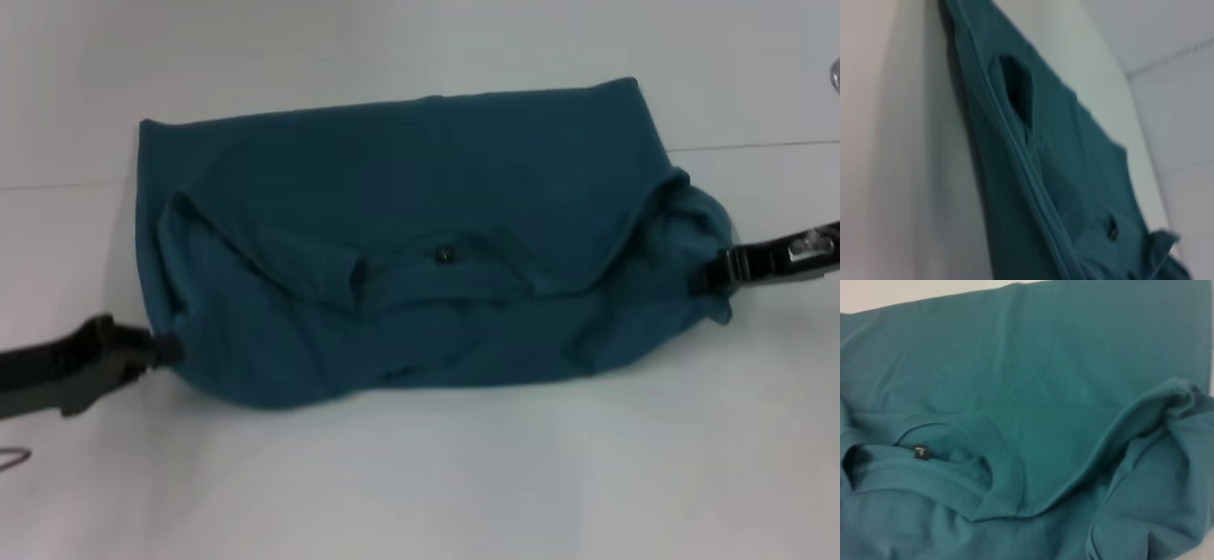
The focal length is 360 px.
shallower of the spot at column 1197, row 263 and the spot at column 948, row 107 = spot at column 948, row 107
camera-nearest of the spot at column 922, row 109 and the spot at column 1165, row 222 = spot at column 922, row 109
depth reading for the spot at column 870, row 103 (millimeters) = 209
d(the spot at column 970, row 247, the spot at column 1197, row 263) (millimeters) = 765
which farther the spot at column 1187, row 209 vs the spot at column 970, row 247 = spot at column 1187, row 209
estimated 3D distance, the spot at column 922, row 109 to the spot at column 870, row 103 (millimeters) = 42
